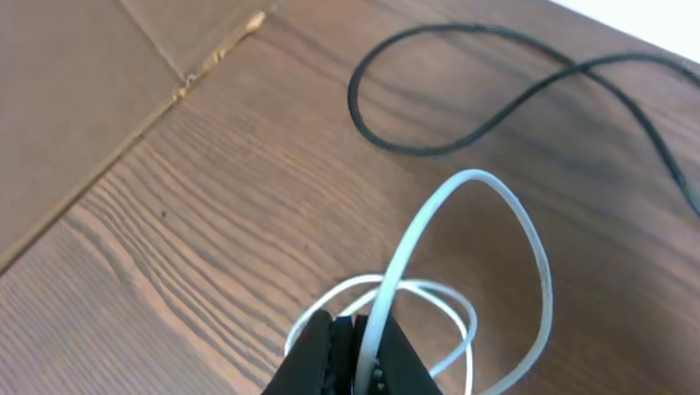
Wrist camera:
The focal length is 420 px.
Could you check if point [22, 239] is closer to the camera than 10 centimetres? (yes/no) no
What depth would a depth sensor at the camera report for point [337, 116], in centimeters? approximately 30.4 centimetres
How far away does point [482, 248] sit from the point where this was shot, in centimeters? approximately 25.7 centimetres
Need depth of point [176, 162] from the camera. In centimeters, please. approximately 30.4 centimetres
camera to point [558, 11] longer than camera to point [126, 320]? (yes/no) yes
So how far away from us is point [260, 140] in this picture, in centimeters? approximately 30.4 centimetres
